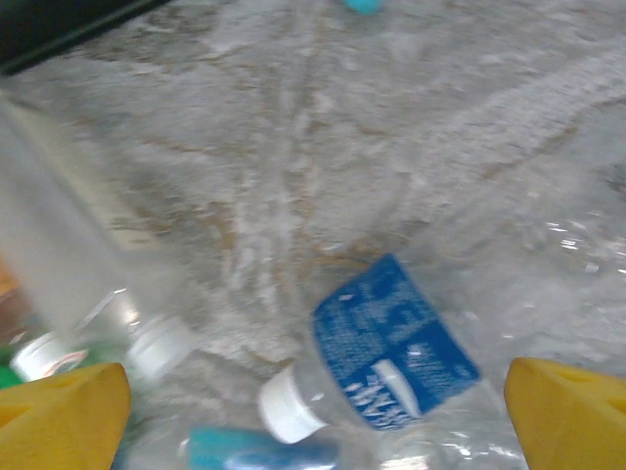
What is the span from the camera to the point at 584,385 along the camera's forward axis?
0.07 m

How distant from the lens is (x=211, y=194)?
225mm

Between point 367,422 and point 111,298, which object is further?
point 111,298

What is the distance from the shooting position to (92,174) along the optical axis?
21.7 cm

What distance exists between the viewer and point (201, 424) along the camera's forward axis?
0.22 metres

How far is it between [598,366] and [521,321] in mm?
38

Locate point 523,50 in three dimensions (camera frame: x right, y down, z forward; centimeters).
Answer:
(10.5, -9.3, 18.9)

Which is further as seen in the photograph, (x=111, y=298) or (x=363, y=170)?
(x=363, y=170)

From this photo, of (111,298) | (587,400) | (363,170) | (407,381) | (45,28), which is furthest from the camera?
(45,28)

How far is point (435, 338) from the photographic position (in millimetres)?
136

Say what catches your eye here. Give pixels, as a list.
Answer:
- clear blue-labelled bottle [391, 357]

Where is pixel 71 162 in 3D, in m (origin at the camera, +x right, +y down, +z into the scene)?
(-0.135, -0.041, 0.211)

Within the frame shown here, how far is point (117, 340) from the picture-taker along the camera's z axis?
0.611 ft

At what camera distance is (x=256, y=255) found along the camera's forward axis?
0.22 metres

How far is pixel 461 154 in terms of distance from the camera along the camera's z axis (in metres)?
0.20

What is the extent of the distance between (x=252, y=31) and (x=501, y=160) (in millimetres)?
156

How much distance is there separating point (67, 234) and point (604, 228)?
25.6cm

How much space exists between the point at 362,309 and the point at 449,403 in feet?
0.29
